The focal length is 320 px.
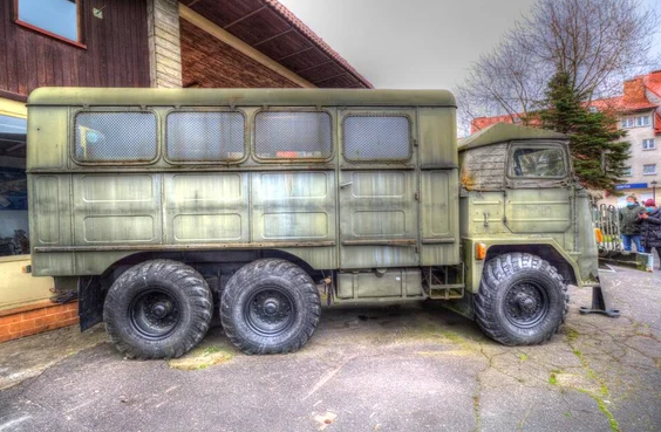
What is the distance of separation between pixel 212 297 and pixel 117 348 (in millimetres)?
1176

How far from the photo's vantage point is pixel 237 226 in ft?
12.3

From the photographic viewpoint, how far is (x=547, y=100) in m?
14.0

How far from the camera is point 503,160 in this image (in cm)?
423

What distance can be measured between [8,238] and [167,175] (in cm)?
305

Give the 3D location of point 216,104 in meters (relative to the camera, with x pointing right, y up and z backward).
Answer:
(-1.35, 1.31, -3.78)

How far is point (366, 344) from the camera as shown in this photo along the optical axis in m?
4.05

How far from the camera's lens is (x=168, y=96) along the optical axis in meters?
3.73

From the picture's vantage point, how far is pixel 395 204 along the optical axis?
3.94 meters

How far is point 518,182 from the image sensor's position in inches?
166

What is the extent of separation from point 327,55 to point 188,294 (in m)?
7.26

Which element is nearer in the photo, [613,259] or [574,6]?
[613,259]

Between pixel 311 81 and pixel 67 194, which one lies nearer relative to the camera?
pixel 67 194

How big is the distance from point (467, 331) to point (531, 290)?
0.99m

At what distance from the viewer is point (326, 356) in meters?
3.74

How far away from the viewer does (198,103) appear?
3.75 m

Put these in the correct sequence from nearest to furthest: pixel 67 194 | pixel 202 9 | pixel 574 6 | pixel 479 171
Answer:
pixel 67 194 → pixel 479 171 → pixel 202 9 → pixel 574 6

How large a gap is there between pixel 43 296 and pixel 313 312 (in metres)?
4.28

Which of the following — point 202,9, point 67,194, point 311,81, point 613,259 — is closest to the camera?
point 67,194

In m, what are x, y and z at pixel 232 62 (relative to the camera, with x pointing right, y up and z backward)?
(-2.58, 4.03, -8.44)

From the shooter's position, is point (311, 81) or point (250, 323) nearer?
point (250, 323)

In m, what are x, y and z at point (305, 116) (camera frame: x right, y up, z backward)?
(-0.31, 1.20, -3.88)

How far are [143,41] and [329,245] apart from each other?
5.59 m
